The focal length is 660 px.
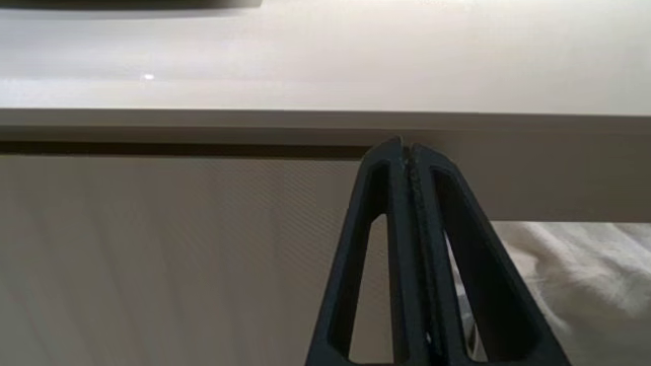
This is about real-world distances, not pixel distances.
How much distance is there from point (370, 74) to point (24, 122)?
0.752 ft

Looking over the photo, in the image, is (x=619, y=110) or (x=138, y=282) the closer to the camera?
(x=619, y=110)

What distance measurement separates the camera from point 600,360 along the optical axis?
2.496 ft

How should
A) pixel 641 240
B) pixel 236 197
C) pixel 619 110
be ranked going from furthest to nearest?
1. pixel 641 240
2. pixel 236 197
3. pixel 619 110

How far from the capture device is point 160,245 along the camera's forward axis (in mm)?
503

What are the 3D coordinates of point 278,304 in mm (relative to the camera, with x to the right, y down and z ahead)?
(-39, 100, 546)

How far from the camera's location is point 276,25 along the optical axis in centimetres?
51.0

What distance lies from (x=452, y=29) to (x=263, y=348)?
31.6 centimetres

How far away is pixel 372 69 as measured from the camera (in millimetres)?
460

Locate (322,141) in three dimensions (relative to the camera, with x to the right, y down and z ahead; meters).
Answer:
(-0.002, -0.027, 0.437)

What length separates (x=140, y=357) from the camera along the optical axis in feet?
1.991

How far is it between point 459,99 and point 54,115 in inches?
10.33

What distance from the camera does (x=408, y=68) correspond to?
0.462m

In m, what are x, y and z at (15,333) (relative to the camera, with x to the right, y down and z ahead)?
(-0.272, 0.132, 0.590)

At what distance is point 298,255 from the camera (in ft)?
1.661

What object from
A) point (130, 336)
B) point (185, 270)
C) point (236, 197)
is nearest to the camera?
point (236, 197)

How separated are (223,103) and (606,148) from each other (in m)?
0.254

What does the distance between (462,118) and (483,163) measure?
42 millimetres

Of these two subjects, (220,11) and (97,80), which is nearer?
(97,80)

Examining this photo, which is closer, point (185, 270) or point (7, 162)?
point (7, 162)

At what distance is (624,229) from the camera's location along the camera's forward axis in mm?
761

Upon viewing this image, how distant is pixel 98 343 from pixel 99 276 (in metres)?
0.097

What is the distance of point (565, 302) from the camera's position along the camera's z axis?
2.432ft
